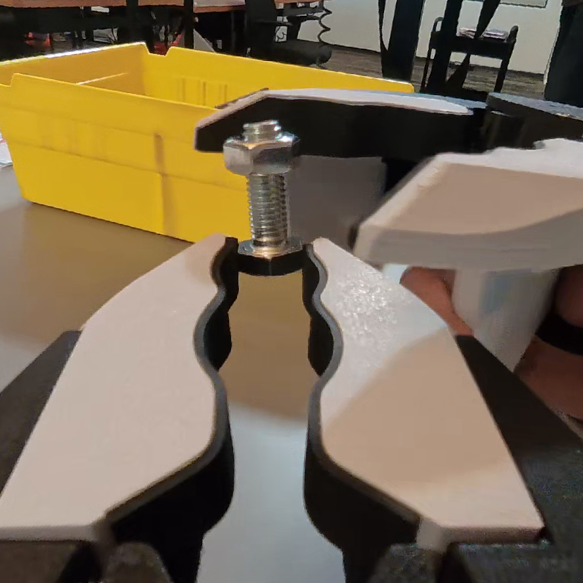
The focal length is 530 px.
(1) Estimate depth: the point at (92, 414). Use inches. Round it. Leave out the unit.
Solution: 3
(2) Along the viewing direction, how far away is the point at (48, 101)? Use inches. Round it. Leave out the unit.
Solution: 14
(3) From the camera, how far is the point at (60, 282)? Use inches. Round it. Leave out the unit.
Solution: 13
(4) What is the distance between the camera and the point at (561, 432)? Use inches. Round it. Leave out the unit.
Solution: 3
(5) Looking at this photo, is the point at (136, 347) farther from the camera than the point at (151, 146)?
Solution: No
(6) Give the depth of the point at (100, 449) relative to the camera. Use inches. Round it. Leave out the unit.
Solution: 3
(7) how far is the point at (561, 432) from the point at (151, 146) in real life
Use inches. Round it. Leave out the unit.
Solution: 13
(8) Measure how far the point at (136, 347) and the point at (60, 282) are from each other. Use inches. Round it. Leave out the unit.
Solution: 11
